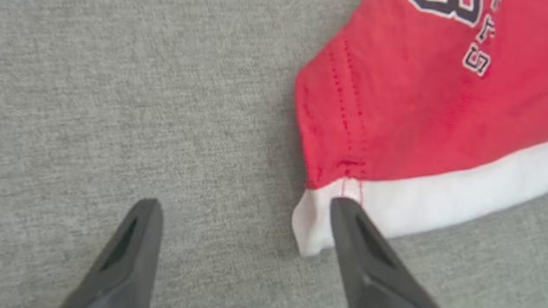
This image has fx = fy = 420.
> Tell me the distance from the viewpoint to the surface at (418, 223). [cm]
Roughly 13.4cm from the viewpoint.
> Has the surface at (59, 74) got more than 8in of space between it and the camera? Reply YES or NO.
NO
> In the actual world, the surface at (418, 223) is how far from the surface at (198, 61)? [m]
Close to 0.089m.
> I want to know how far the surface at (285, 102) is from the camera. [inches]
About 5.8in.
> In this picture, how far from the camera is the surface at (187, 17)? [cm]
Roughly 14.7cm from the viewpoint.
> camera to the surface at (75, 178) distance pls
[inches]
That's 4.6in.
